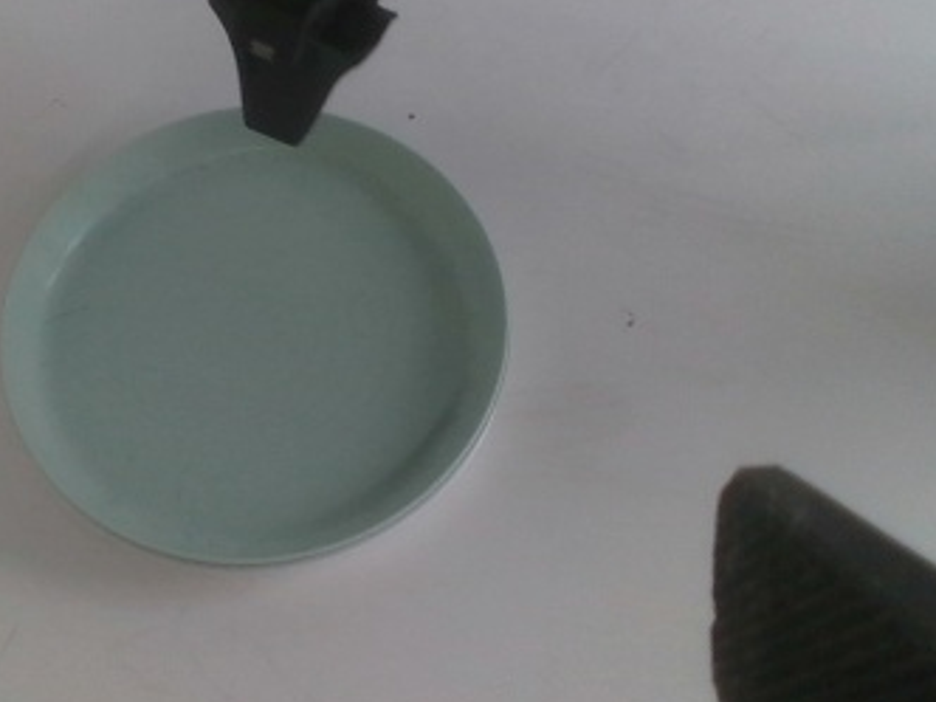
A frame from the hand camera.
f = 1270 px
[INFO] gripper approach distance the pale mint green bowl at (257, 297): 0.368 m
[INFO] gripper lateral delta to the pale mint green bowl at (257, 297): 0.018 m to the left
